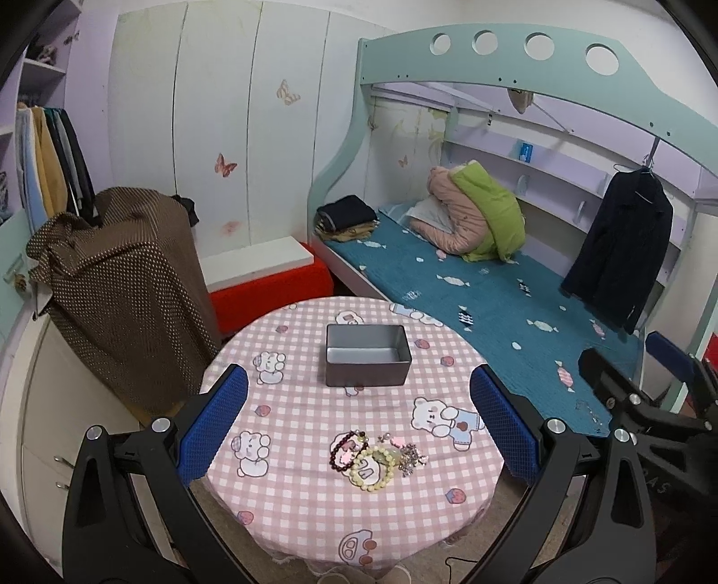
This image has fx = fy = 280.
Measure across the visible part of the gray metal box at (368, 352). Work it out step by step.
True span: about 11.6 cm
Edges: (368, 324), (368, 386)
Span in pixels = 386 - 324 = 62 px
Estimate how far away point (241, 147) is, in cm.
119.3
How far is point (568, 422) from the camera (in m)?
0.638
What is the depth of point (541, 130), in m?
1.294
